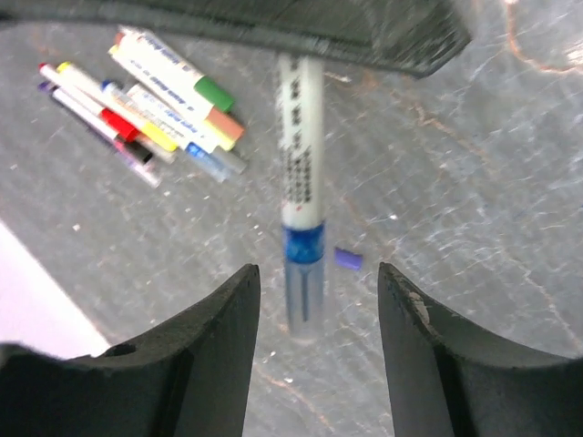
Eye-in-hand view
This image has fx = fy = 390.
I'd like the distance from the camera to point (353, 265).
roughly 0.340 m
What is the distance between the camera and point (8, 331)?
roughly 0.582 m
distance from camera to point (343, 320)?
roughly 0.391 m
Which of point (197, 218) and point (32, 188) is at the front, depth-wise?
point (197, 218)
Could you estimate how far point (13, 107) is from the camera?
roughly 0.432 m
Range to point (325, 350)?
roughly 0.430 m
